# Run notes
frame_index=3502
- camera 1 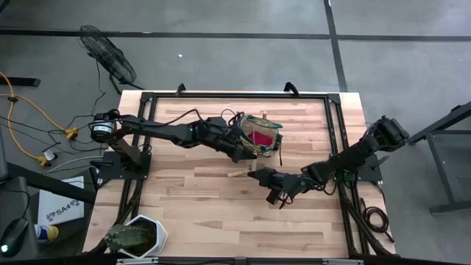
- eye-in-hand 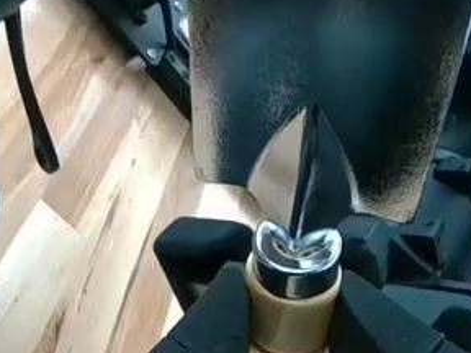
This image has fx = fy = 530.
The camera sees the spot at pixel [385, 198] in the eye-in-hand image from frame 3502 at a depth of 3.6 in.
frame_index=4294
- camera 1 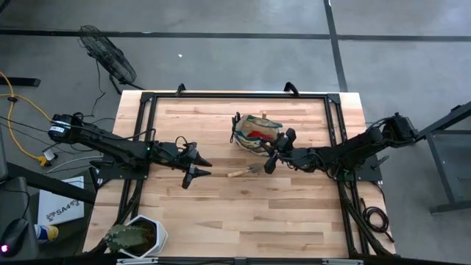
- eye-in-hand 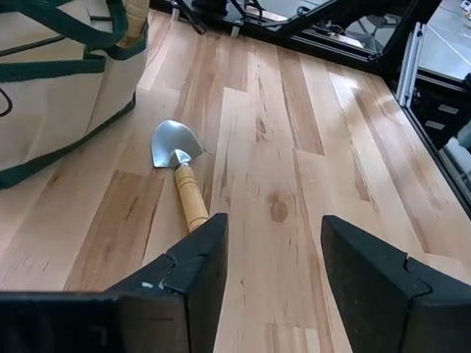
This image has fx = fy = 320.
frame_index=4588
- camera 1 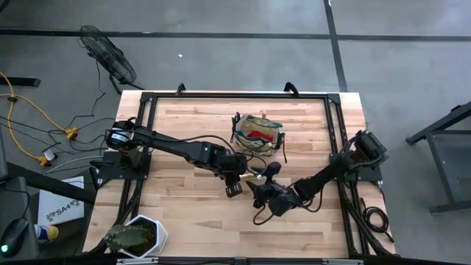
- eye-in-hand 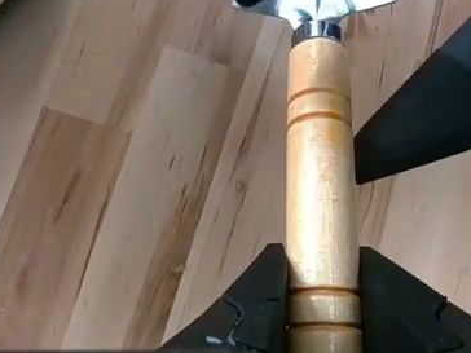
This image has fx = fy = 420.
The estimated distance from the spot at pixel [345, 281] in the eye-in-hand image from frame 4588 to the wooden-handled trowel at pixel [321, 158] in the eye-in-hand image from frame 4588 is 1.1 in.
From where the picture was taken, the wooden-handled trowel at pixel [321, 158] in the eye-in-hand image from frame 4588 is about 3.8 in away.
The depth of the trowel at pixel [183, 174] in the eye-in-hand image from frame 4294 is 11.1 in.
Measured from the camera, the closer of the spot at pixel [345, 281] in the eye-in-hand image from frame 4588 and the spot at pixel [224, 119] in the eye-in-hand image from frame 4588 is the spot at pixel [345, 281] in the eye-in-hand image from frame 4588.
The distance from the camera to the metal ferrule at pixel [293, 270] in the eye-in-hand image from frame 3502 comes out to 3.4 in.
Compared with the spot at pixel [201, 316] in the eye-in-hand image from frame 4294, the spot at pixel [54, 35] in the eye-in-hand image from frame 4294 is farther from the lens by 4.8 in.
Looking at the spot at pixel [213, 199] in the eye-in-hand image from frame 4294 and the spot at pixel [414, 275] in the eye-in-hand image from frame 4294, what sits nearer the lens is the spot at pixel [414, 275] in the eye-in-hand image from frame 4294.
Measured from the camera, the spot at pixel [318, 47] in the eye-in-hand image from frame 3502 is 3.1 in away.
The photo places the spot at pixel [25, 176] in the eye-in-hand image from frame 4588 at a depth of 8.3 in.
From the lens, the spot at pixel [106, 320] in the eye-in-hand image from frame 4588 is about 8.1 in away.
